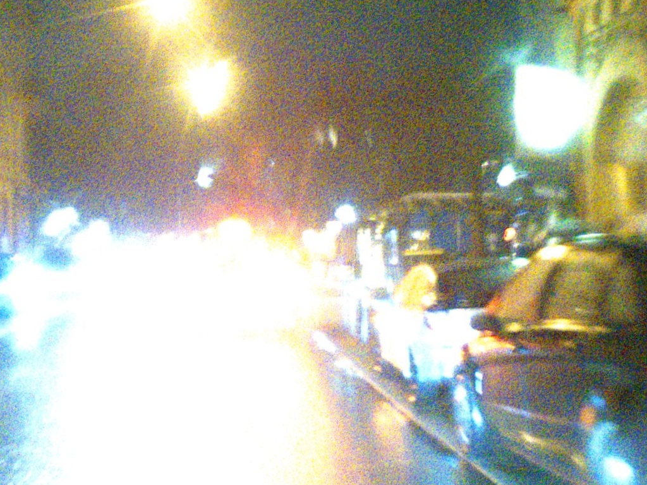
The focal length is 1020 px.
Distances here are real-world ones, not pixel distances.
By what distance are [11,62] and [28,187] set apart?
6.01m

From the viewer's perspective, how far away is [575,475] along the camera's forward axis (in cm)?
640

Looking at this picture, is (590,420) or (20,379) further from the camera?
(20,379)

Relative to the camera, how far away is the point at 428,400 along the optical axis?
32.6 feet

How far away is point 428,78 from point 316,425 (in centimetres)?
2316

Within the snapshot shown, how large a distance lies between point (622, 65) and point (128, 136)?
4859 centimetres

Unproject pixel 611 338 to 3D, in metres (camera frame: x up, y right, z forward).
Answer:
(-0.42, 1.30, 4.74)

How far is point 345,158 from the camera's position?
152 feet

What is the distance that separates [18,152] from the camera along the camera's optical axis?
4540 centimetres

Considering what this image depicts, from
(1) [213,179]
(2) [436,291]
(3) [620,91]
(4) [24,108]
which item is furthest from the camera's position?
(1) [213,179]

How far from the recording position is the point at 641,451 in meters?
5.06

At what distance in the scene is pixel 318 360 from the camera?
14591 millimetres

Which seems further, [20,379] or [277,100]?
[277,100]

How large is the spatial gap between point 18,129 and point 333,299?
1155 inches

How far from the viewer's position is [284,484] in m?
6.92

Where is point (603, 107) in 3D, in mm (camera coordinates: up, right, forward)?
(1970, 4275, 16051)

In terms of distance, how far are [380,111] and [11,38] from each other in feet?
55.1

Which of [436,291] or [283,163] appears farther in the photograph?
[283,163]

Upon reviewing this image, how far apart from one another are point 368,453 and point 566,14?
40.7 ft

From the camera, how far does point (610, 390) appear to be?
15.7 feet

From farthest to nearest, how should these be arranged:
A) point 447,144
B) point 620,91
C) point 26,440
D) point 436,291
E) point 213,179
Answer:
point 213,179 → point 447,144 → point 620,91 → point 436,291 → point 26,440

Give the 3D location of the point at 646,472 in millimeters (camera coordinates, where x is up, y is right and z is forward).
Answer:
(-1035, 1516, 4930)

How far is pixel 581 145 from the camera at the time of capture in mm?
16712
